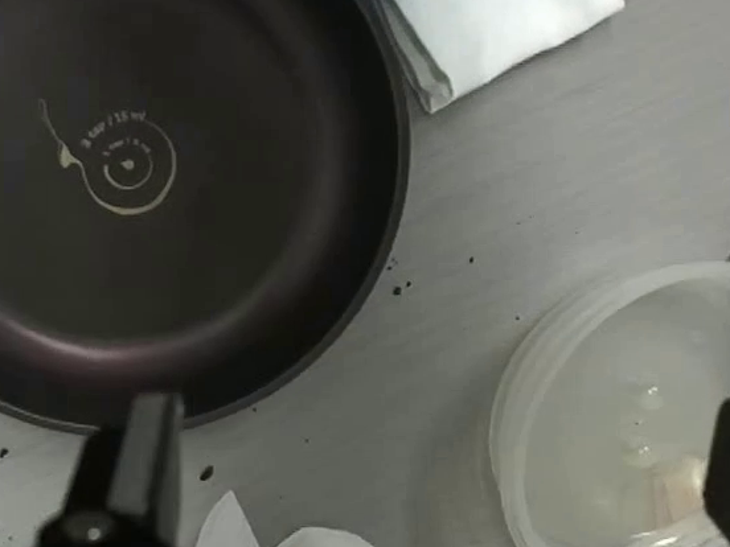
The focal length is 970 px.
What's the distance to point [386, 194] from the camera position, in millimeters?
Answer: I'd say 576 mm.
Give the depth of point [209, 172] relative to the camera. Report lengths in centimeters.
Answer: Its depth is about 58.0 cm.
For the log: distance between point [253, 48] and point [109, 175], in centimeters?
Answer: Roughly 11.2 cm in a straight line.
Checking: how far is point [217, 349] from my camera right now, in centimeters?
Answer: Approximately 59.4 cm.
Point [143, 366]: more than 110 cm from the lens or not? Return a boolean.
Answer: false
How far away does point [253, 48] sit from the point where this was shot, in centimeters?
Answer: It's about 56.8 cm away.
